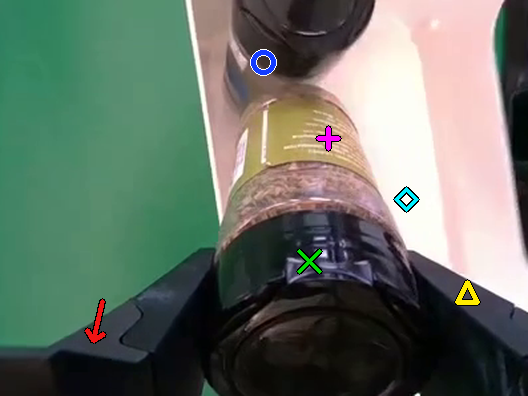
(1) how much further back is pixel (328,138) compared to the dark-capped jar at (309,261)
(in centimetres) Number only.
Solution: 4
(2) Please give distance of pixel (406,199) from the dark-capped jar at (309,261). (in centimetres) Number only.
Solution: 19
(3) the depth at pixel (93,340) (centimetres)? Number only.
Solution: 6
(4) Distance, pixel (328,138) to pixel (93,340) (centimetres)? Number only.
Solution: 7
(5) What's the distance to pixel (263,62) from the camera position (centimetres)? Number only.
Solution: 14
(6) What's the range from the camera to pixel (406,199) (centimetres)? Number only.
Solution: 25
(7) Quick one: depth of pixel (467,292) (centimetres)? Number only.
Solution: 8
